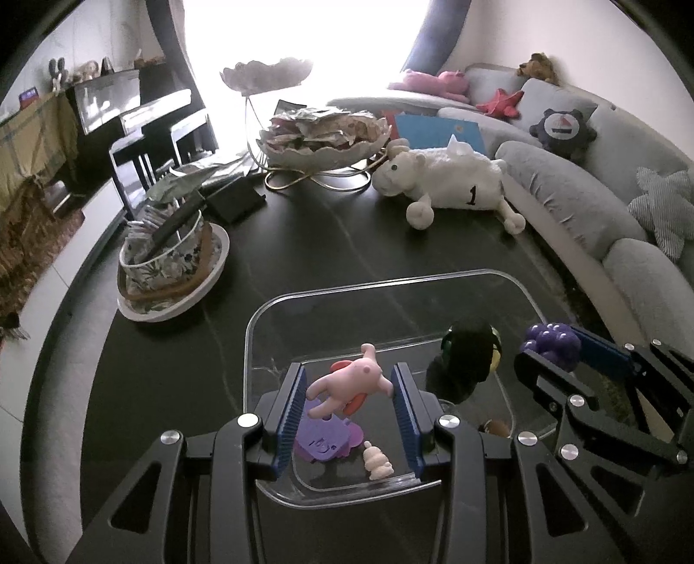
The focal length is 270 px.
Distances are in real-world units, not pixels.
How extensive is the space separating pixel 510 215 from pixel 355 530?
507mm

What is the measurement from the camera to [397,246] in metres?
0.384

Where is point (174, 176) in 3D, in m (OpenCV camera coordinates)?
(-0.322, -0.232, 0.381)

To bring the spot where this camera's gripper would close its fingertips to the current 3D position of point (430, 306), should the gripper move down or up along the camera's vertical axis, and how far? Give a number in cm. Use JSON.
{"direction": "up", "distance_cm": 3.0}

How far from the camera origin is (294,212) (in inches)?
17.74

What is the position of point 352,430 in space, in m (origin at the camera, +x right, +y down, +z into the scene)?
(0.004, 0.110, 0.209)

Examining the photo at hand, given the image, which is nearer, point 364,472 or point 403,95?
point 364,472

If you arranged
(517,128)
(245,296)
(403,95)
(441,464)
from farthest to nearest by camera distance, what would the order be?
1. (403,95)
2. (517,128)
3. (245,296)
4. (441,464)

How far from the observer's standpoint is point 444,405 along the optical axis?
23.1cm

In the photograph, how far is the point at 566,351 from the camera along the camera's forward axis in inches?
3.96

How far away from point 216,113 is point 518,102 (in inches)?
100.40

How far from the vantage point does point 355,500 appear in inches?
4.38

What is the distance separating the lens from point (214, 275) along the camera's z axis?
1.058 ft

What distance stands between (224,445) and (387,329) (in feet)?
0.681

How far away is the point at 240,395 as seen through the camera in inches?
9.54

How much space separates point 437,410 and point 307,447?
140 mm

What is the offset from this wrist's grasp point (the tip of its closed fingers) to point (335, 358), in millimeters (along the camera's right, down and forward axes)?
(-13, 23, 137)

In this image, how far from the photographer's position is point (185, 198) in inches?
14.61

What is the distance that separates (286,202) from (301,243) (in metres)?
0.141

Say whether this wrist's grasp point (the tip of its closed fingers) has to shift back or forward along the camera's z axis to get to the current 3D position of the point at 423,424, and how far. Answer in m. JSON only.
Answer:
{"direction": "back", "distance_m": 0.053}

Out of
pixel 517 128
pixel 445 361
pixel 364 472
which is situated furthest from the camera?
pixel 517 128

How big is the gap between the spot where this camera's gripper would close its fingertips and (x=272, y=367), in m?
0.105

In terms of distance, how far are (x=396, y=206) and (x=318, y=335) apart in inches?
12.56

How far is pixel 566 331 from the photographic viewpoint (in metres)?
0.105

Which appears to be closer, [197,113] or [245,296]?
[245,296]

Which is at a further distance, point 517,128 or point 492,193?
point 517,128

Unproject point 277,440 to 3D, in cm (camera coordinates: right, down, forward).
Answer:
(-2.2, 4.3, 7.3)
